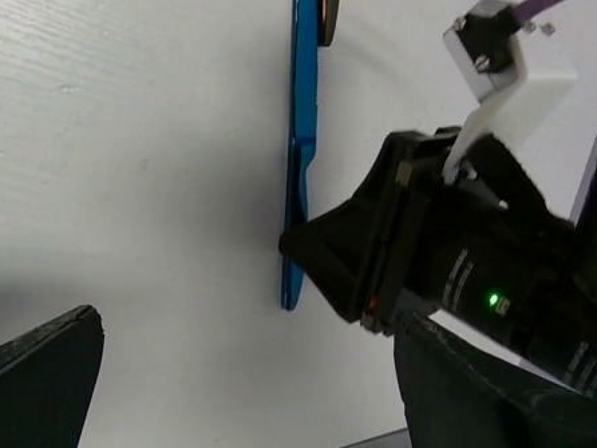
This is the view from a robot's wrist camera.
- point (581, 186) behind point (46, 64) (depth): 0.514 metres
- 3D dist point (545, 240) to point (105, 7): 0.205 metres
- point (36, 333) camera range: 0.113 metres
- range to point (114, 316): 0.256 metres
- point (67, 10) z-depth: 0.210 metres
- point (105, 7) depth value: 0.221 metres
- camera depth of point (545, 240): 0.218 metres
